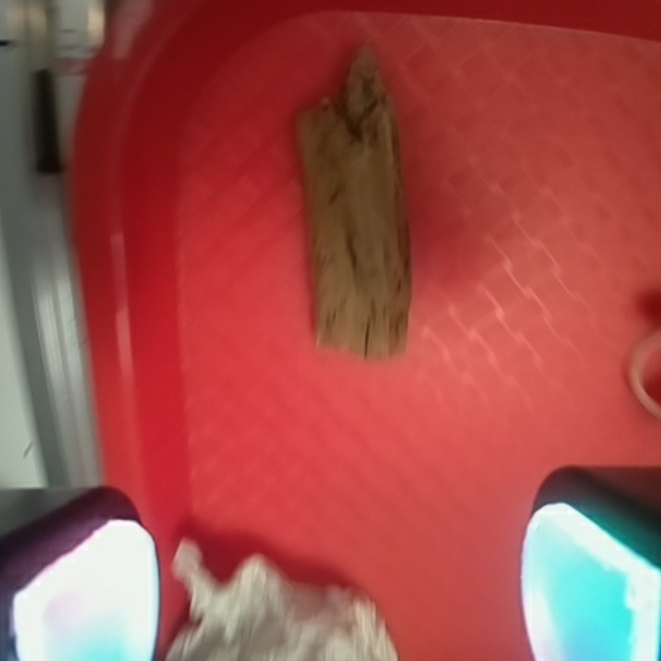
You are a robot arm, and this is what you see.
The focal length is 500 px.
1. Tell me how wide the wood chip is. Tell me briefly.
The wood chip: about 23 millimeters.
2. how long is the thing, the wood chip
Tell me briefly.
65 millimeters, roughly.
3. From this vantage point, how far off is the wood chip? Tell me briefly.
Maybe 112 millimeters.
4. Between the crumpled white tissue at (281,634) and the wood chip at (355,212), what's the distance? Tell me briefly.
Around 120 millimeters.
